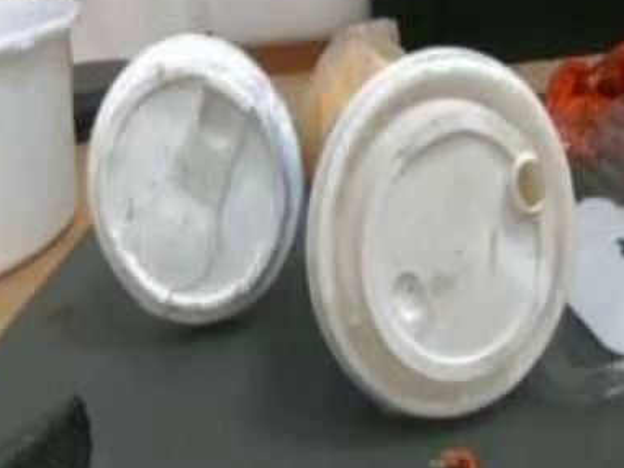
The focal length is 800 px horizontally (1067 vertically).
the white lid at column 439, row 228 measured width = 8 centimeters
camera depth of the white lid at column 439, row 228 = 24 centimeters
